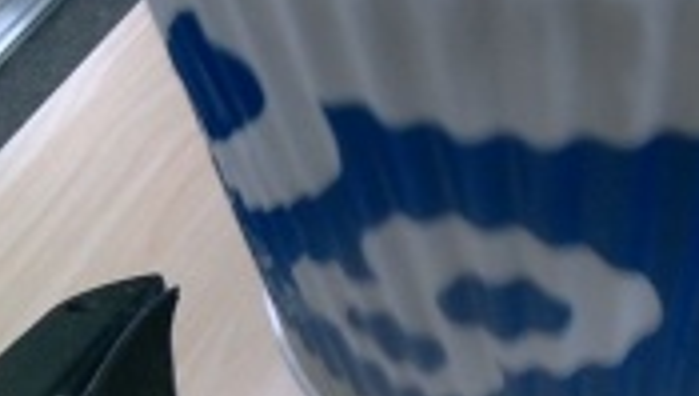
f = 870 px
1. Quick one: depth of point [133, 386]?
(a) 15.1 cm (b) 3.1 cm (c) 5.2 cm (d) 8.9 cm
(d) 8.9 cm
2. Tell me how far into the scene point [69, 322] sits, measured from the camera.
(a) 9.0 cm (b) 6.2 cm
(a) 9.0 cm
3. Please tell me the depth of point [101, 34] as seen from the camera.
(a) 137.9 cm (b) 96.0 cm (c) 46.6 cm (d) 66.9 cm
(a) 137.9 cm
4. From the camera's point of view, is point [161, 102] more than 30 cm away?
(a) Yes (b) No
(a) Yes
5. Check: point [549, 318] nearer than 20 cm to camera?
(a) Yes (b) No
(a) Yes
